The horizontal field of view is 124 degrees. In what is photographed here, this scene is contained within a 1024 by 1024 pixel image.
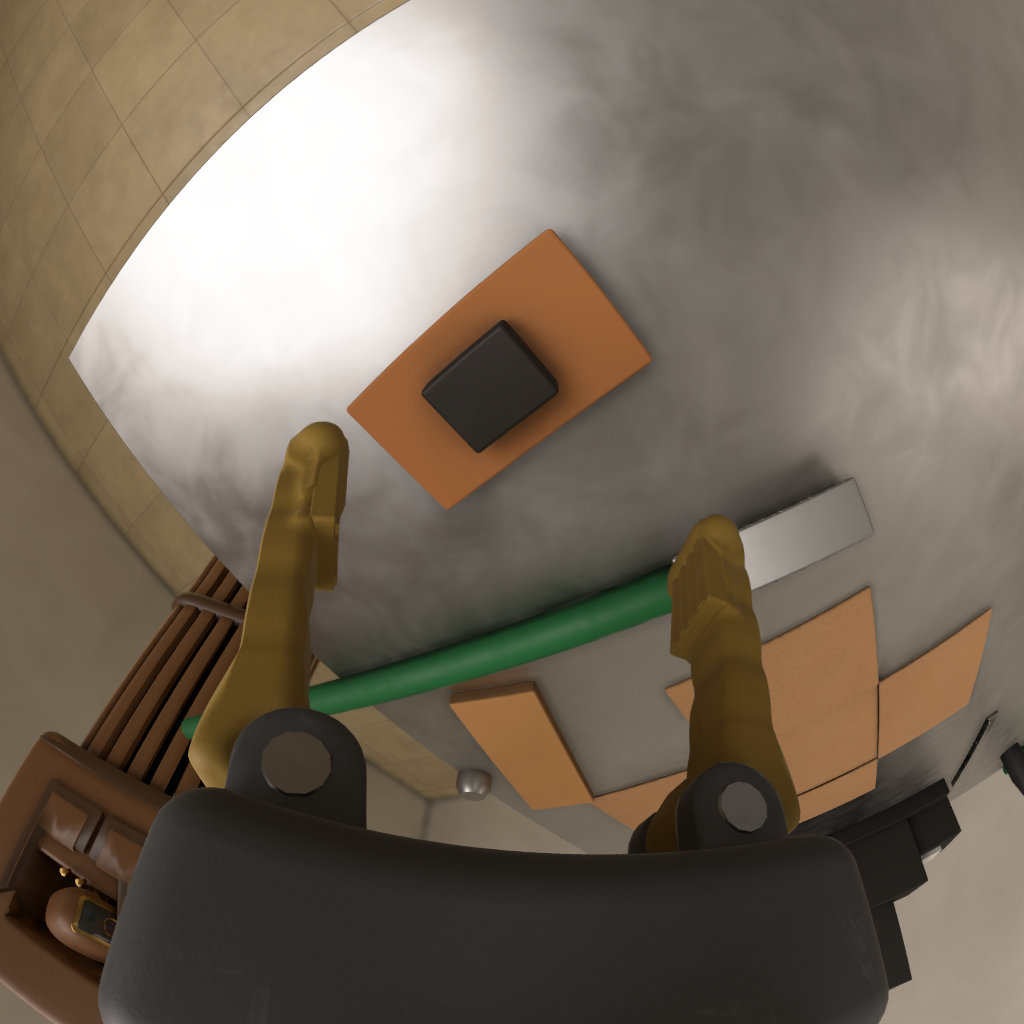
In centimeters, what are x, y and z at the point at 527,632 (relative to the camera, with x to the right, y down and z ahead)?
(1.0, 7.4, 28.5)

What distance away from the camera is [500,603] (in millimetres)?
299

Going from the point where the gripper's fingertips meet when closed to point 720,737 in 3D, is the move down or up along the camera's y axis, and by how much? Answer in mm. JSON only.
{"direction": "down", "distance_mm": 43}

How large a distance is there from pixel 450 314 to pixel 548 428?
65mm

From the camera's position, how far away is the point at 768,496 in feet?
0.817

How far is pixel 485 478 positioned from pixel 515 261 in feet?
0.321

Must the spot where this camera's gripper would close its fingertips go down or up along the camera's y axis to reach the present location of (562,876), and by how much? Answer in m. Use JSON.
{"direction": "down", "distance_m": 0.036}

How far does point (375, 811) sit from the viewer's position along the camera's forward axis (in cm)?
178.6

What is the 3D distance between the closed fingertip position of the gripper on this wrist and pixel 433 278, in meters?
0.130

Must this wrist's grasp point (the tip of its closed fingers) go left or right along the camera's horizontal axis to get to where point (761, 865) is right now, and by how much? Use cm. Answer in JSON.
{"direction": "right", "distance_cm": 2.6}

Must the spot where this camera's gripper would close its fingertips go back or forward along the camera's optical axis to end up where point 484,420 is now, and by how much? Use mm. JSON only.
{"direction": "forward", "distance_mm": 52}

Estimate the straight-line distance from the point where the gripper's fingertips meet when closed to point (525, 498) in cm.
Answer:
12.2

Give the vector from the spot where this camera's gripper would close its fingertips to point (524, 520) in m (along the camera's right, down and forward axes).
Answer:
(0.004, 0.006, 0.130)

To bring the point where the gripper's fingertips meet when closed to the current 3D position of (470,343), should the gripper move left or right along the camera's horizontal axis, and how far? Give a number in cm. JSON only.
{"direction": "left", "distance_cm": 2.0}

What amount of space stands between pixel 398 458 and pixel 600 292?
4.57 inches

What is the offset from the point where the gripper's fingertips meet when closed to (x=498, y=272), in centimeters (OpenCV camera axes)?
(-0.8, -9.3, 3.4)

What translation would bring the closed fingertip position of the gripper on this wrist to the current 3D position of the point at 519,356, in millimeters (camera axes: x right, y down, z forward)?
(0, -58, 38)

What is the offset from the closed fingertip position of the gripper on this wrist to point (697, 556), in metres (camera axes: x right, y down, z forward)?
(0.048, 0.013, -0.013)

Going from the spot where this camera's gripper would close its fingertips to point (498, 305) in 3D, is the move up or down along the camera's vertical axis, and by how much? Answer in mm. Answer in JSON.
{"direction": "up", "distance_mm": 82}

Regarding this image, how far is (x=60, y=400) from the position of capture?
1035 millimetres
